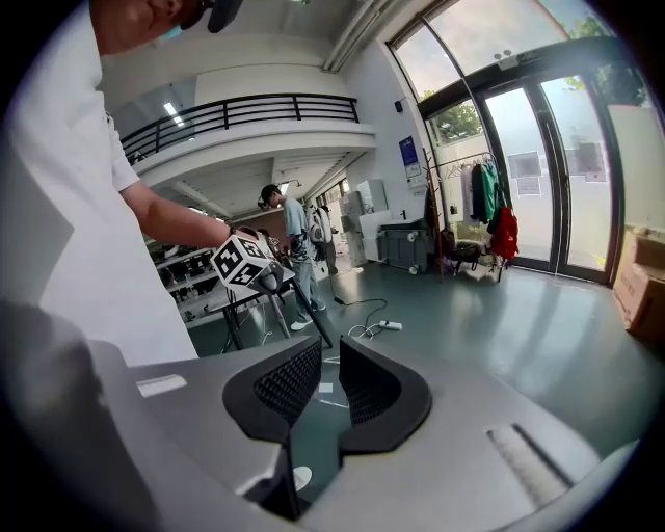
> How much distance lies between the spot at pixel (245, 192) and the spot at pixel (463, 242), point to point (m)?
5.151 m
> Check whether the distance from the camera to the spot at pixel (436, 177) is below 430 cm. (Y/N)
Y
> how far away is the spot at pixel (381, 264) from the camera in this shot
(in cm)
297.9 cm
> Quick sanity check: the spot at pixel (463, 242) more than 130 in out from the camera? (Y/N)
N
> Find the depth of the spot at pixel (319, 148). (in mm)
2311 mm
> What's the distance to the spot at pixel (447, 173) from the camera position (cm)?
183.5 cm
